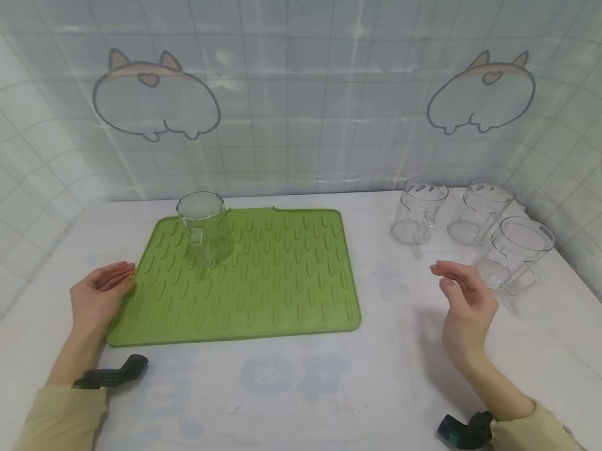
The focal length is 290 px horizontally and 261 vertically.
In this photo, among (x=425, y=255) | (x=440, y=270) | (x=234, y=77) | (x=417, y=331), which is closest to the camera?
(x=440, y=270)

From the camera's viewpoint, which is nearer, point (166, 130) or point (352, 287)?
point (352, 287)

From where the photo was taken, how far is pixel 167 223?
2.130 ft

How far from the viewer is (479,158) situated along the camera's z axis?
657 mm

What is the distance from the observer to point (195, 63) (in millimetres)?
486

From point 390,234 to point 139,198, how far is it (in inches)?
23.32

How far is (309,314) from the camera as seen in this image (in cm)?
47.6

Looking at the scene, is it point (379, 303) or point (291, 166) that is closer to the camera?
point (379, 303)

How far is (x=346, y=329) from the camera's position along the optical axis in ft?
1.483

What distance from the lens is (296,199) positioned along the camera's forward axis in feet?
2.316

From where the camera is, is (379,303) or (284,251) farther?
(284,251)

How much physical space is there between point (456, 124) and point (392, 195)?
21.4cm

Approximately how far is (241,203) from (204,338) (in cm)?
34.6

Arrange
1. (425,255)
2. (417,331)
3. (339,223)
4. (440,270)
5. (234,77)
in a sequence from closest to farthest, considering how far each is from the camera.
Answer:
(440,270)
(417,331)
(234,77)
(425,255)
(339,223)

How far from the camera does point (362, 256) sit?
56.0 cm

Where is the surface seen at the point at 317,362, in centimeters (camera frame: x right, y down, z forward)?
(2.4, 22.2, 42.7)

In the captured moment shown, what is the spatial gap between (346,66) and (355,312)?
0.464m

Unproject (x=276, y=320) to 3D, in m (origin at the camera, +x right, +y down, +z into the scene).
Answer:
(-0.039, 0.169, 0.470)

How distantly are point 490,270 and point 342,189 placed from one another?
1.222ft

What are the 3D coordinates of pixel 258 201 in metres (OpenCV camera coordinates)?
(-0.100, -0.062, 0.700)

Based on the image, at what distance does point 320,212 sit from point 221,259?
24.0 centimetres

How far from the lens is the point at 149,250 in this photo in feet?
1.937

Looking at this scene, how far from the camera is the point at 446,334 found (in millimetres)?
343
